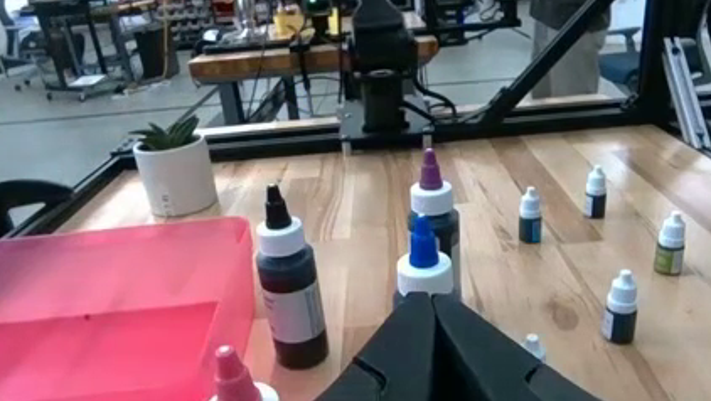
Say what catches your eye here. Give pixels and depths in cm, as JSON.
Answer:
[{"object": "tall bottles", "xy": [287, 283], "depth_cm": 32.6}]

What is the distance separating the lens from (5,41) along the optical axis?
4.375m

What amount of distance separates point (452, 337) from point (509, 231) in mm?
426

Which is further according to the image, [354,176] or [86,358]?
[354,176]

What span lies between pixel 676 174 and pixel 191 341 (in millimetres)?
507

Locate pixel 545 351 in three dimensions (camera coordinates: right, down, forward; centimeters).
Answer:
(11.6, 9.2, 32.2)

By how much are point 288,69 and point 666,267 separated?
0.833 metres

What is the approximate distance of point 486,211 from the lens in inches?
20.90

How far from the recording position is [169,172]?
58.8 cm

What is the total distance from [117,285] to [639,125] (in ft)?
2.166

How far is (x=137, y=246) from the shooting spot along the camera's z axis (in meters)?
0.425

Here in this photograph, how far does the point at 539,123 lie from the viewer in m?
0.725

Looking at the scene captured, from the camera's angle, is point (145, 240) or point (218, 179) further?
point (218, 179)

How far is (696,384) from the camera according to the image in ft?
0.957

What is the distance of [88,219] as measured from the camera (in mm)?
609

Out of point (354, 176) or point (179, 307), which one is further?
point (354, 176)

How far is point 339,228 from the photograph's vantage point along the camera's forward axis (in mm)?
535

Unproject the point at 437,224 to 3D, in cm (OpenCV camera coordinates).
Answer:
(5.3, 1.6, 34.6)
